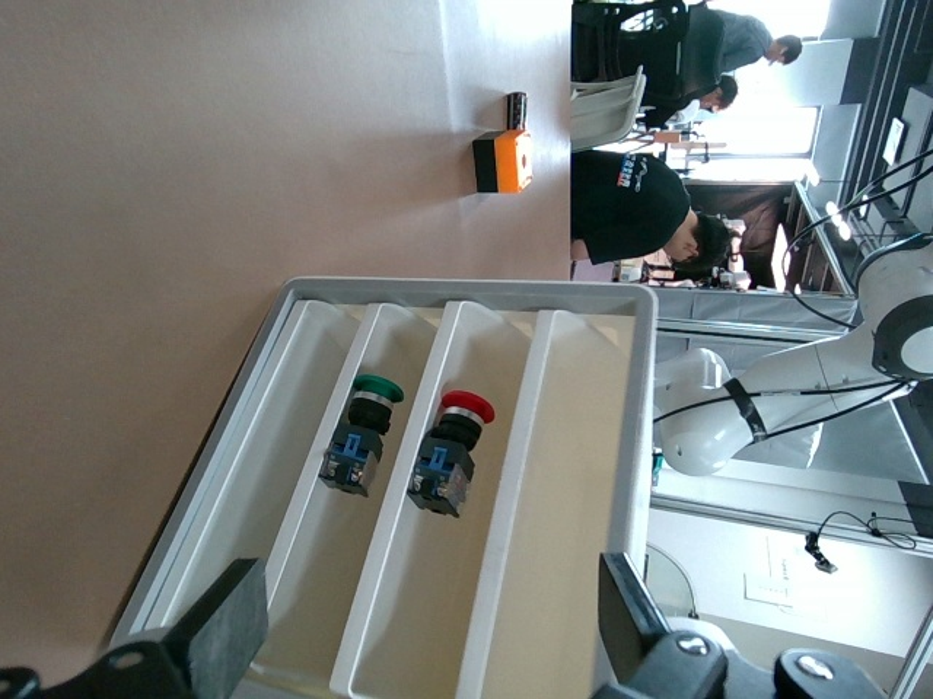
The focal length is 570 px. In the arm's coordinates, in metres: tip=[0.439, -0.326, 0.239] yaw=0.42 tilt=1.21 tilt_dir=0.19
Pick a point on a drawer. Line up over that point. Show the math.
Drawer: at (489, 581)
Going straight down, the gripper lands: left of the picture
Offset right in the picture ≈ 0.115 m
Offset up in the picture ≈ -0.098 m
Picture right, in the arm's axes = (cos(yaw), sin(yaw)) = (cos(0.42), sin(0.42)) = (0.913, 0.408)
Picture up, in the arm's axes = (-sin(yaw), cos(yaw)) = (-0.408, 0.913)
Move = offset right * picture right + offset up * picture up = 0.115 * (0.913, 0.408) + (-0.098) * (-0.408, 0.913) = (0.145, -0.043) m
Target = tip + move = (0.439, -0.326) + (0.145, -0.043) = (0.584, -0.369) m
Distance to move = sqrt(0.145^2 + (-0.043)^2) = 0.151 m
Lined up to begin with (within 0.02 m)? 0.151 >= 0.02, so no
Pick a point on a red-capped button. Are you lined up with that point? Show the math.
Red-capped button: at (449, 452)
Going straight down, the gripper lands: left of the picture
Offset right in the picture ≈ 0.177 m
Offset up in the picture ≈ -0.058 m
Picture right, in the arm's axes = (cos(yaw), sin(yaw)) = (cos(0.42), sin(0.42)) = (0.913, 0.408)
Picture up, in the arm's axes = (-sin(yaw), cos(yaw)) = (-0.408, 0.913)
Move = offset right * picture right + offset up * picture up = 0.177 * (0.913, 0.408) + (-0.058) * (-0.408, 0.913) = (0.185, 0.019) m
Target = tip + move = (0.439, -0.326) + (0.185, 0.019) = (0.624, -0.307) m
Distance to move = sqrt(0.185^2 + 0.019^2) = 0.186 m
Lined up (within 0.02 m)? 0.186 >= 0.02, so no
